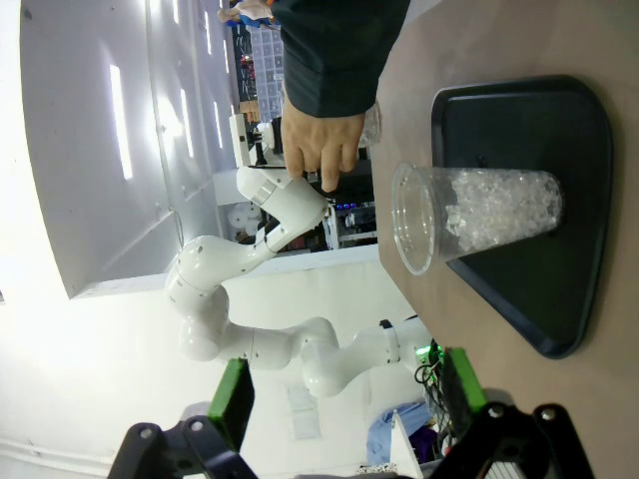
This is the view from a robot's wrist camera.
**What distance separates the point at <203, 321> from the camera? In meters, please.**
0.78

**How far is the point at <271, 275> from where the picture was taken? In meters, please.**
1.90

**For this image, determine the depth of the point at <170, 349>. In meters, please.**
2.05

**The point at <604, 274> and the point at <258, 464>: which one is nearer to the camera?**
point at <604, 274>

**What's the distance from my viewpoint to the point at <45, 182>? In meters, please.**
1.87

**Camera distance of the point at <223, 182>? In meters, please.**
6.00

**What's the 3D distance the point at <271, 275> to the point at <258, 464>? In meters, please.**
1.69

